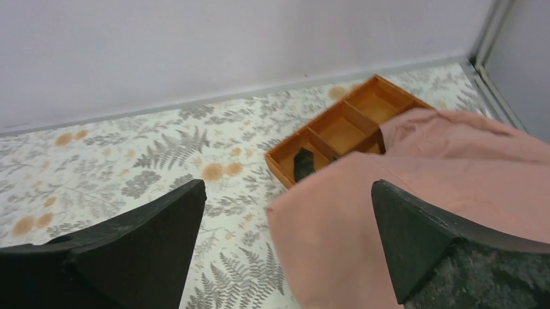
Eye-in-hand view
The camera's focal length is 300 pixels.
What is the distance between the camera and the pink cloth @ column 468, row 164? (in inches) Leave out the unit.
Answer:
11.3
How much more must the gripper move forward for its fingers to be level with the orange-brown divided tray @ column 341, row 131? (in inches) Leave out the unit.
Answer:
11.1
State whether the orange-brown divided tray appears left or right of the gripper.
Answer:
right
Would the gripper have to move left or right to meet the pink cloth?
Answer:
right
